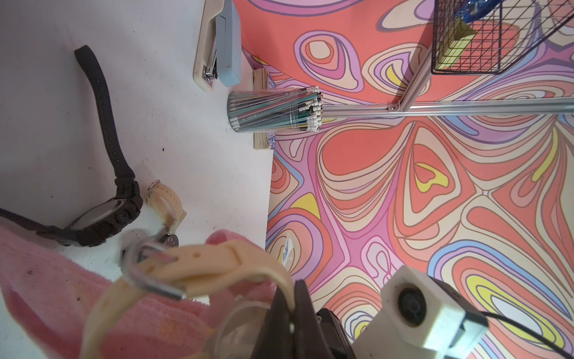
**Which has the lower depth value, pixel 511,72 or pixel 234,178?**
pixel 234,178

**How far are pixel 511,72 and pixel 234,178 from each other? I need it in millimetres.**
775 mm

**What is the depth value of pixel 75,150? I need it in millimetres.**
176 mm

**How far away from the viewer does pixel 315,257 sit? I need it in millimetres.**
687 mm

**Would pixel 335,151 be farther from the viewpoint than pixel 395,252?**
yes

